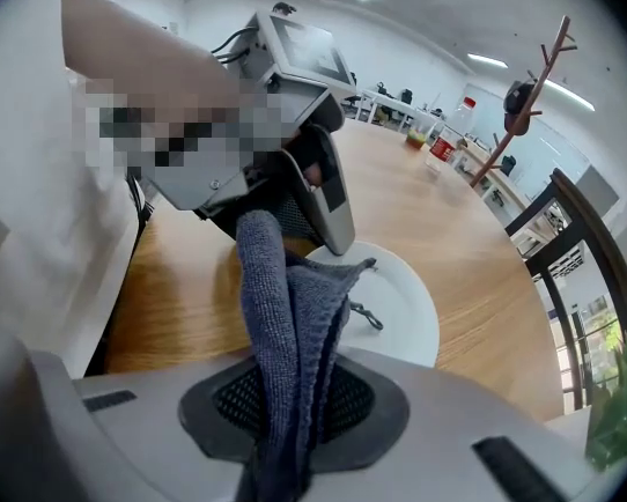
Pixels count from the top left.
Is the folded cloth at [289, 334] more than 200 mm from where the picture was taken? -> No.
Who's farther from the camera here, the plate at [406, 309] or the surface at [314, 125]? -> plate at [406, 309]
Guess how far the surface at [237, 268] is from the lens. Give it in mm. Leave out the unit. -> 149
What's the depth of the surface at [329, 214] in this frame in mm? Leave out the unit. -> 125
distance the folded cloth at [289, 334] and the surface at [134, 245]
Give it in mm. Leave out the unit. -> 195
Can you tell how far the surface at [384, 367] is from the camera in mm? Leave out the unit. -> 70
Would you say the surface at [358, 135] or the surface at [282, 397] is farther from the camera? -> surface at [358, 135]
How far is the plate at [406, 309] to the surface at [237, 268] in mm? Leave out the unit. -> 165
